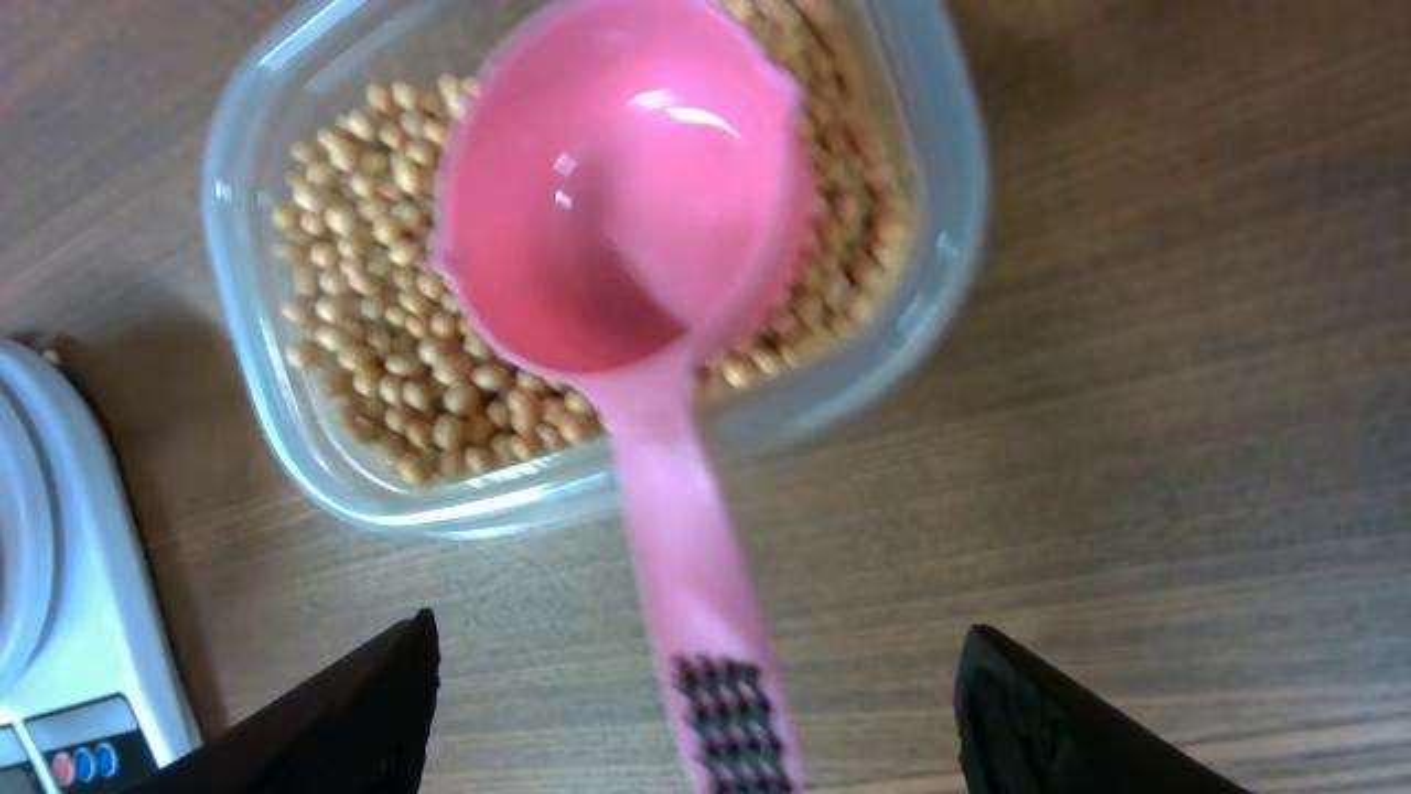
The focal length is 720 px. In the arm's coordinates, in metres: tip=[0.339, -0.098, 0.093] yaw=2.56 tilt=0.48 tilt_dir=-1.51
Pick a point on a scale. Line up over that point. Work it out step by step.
Scale: pixel (95, 713)
Spot straight below the gripper: (813, 508)
Offset right in the image ~ -0.271 m
Offset up in the image ~ -0.098 m
Image right, in the arm's axes = (cos(yaw), sin(yaw)) = (cos(2.56), sin(2.56)) = (-0.836, 0.549)
Image up, in the arm's axes = (-sin(yaw), cos(yaw)) = (-0.549, -0.836)
Move = offset right * image right + offset up * image up = -0.271 * (-0.836, 0.549) + (-0.098) * (-0.549, -0.836) = (0.280, -0.067) m
Goal = tip + move = (0.339, -0.098) + (0.280, -0.067) = (0.619, -0.165) m
Distance to move = sqrt(0.280**2 + (-0.067)**2) = 0.288 m
Lined up before the move (within 0.02 m)? 0.288 >= 0.02, so no
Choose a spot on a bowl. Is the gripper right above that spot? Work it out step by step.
Bowl: pixel (345, 43)
Spot straight below the gripper: (813, 508)
Offset right in the image ~ -0.094 m
Offset up in the image ~ 0.108 m
Image right, in the arm's axes = (cos(yaw), sin(yaw)) = (cos(2.56), sin(2.56)) = (-0.836, 0.549)
Image up, in the arm's axes = (-sin(yaw), cos(yaw)) = (-0.549, -0.836)
Move = offset right * image right + offset up * image up = -0.094 * (-0.836, 0.549) + 0.108 * (-0.549, -0.836) = (0.019, -0.142) m
Goal = tip + move = (0.339, -0.098) + (0.019, -0.142) = (0.358, -0.240) m
Distance to move = sqrt(0.019**2 + (-0.142)**2) = 0.143 m
Lined up (within 0.02 m)? 0.143 >= 0.02, so no
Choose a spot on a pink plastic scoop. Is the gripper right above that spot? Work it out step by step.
Pink plastic scoop: pixel (629, 197)
Spot straight below the gripper: (813, 508)
Offset right in the image ~ -0.037 m
Offset up in the image ~ 0.076 m
Image right, in the arm's axes = (cos(yaw), sin(yaw)) = (cos(2.56), sin(2.56)) = (-0.836, 0.549)
Image up, in the arm's axes = (-sin(yaw), cos(yaw)) = (-0.549, -0.836)
Move = offset right * image right + offset up * image up = -0.037 * (-0.836, 0.549) + 0.076 * (-0.549, -0.836) = (-0.011, -0.084) m
Goal = tip + move = (0.339, -0.098) + (-0.011, -0.084) = (0.328, -0.182) m
Distance to move = sqrt((-0.011)**2 + (-0.084)**2) = 0.085 m
Lined up (within 0.02 m)? 0.085 >= 0.02, so no
